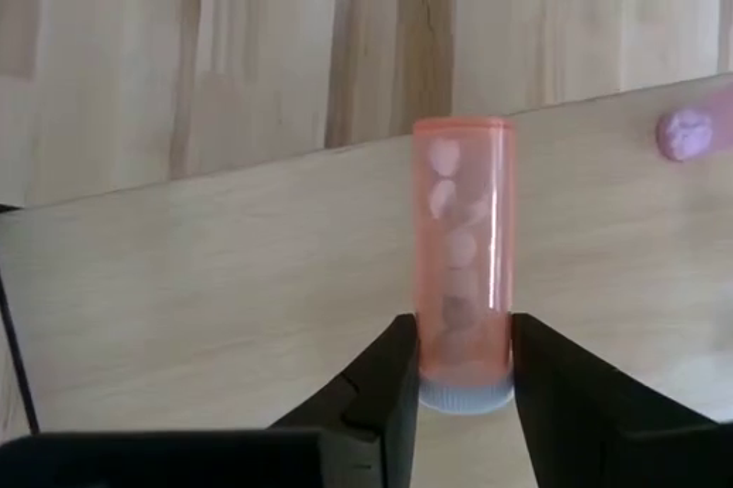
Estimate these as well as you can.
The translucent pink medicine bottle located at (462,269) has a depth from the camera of 9 centimetres.
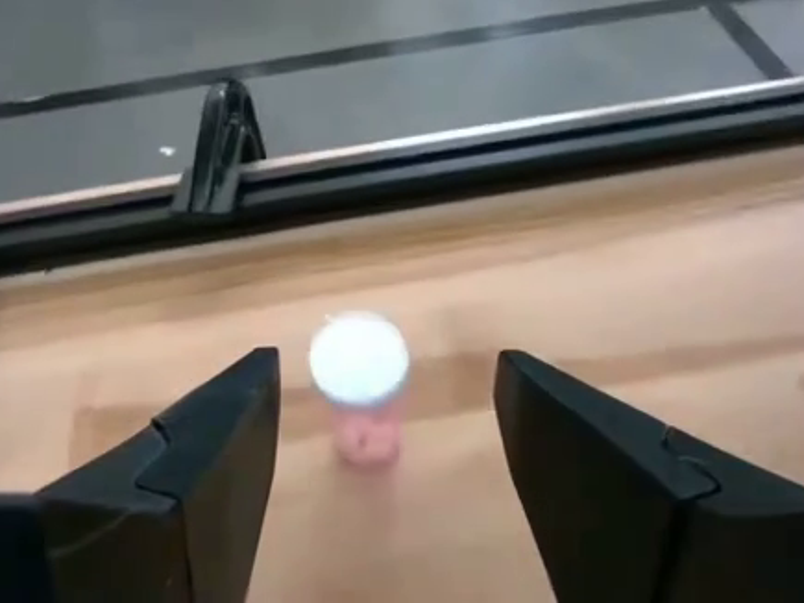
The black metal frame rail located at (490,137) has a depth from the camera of 26 centimetres.
